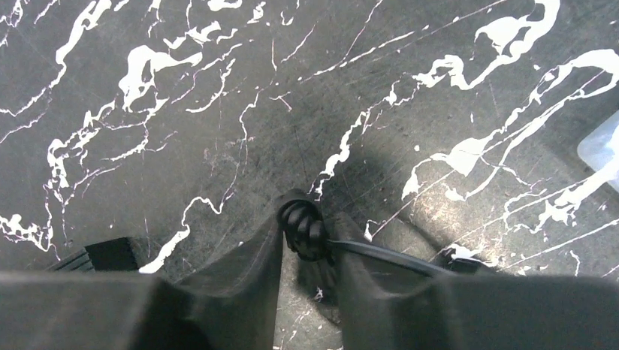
| the spot at pixel 16,205 depth value | 8.3in. |
| camera range to the spot at pixel 593,244 | 5.6in. |
| greater camera distance (the spot at pixel 285,255, the spot at pixel 46,136) | The spot at pixel 46,136. |
